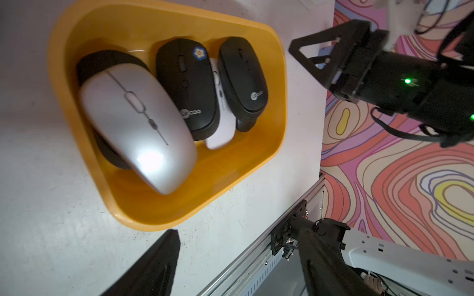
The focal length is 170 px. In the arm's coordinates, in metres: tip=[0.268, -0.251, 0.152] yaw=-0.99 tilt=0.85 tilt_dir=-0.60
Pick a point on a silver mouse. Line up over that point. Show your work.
Silver mouse: at (132, 112)
Where the gripper would land: (171, 192)
Error right in the picture ≈ -0.026 m
Error up in the picture ≈ 0.067 m
Picture right, in the arm's axes = (cos(yaw), sin(yaw)) = (cos(-0.99), sin(-0.99)) = (0.549, -0.836)
Picture up, in the arm's axes = (-sin(yaw), cos(yaw)) = (0.836, 0.549)
Move = error right · picture right + error up · picture up = -0.026 · (0.549, -0.836) + 0.067 · (0.836, 0.549) = (0.042, 0.059) m
Target = tip + move = (0.268, -0.251) + (0.042, 0.059) = (0.310, -0.192) m
Distance to move = √(0.042² + 0.059²) = 0.072 m
Lined up to begin with (within 0.02 m)? 0.072 ≥ 0.02, so no
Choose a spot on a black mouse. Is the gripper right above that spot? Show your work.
Black mouse: at (185, 75)
Where the gripper would land: (171, 192)
Error right in the picture ≈ 0.027 m
Error up in the picture ≈ 0.101 m
Picture right, in the arm's axes = (cos(yaw), sin(yaw)) = (cos(-0.99), sin(-0.99)) = (0.549, -0.836)
Picture up, in the arm's axes = (-sin(yaw), cos(yaw)) = (0.836, 0.549)
Move = error right · picture right + error up · picture up = 0.027 · (0.549, -0.836) + 0.101 · (0.836, 0.549) = (0.099, 0.033) m
Target = tip + move = (0.268, -0.251) + (0.099, 0.033) = (0.367, -0.218) m
Distance to move = √(0.099² + 0.033²) = 0.104 m
Lined up (within 0.02 m)? 0.104 ≥ 0.02, so no
